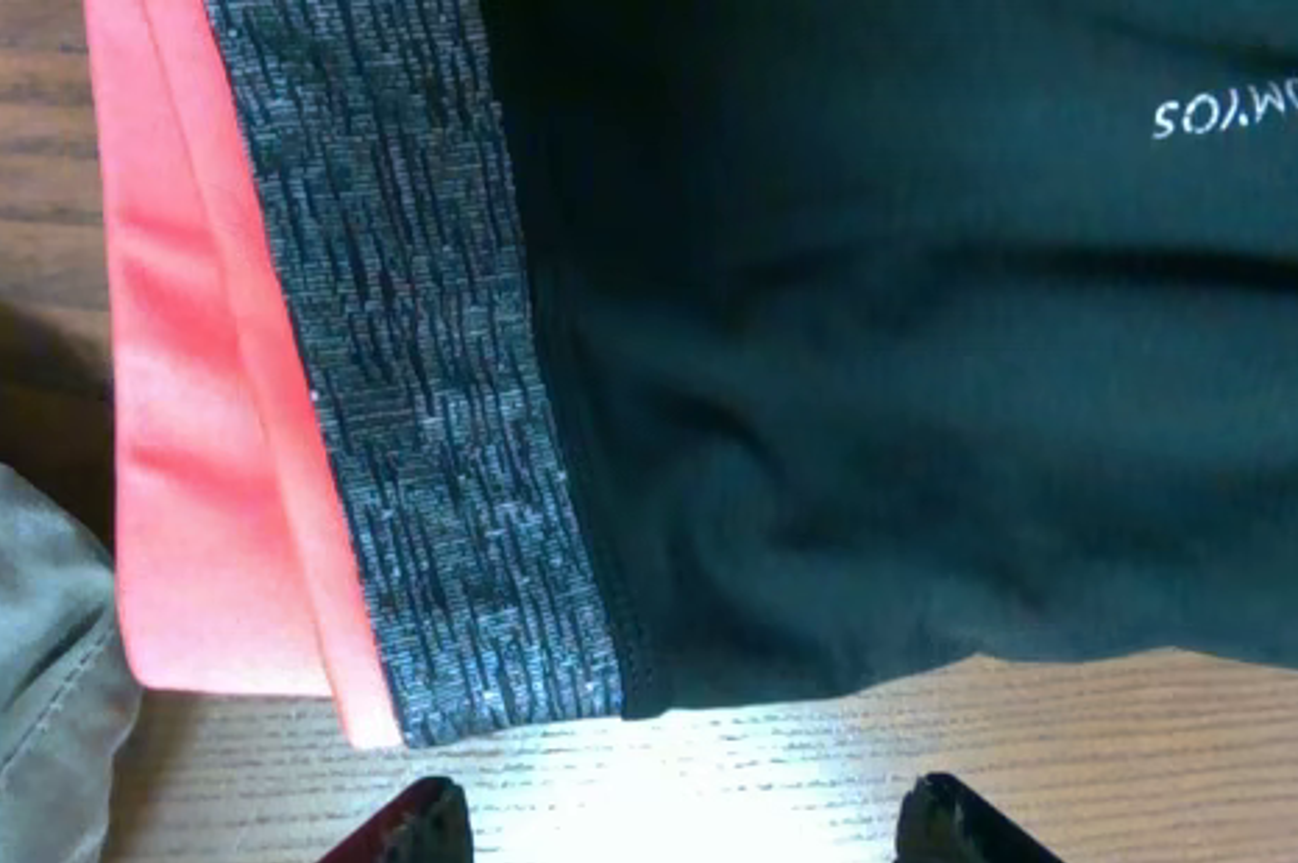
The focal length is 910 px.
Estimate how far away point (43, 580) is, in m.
0.136
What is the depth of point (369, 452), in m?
0.136
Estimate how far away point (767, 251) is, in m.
0.167
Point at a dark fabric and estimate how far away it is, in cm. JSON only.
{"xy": [357, 73], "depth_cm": 13.0}
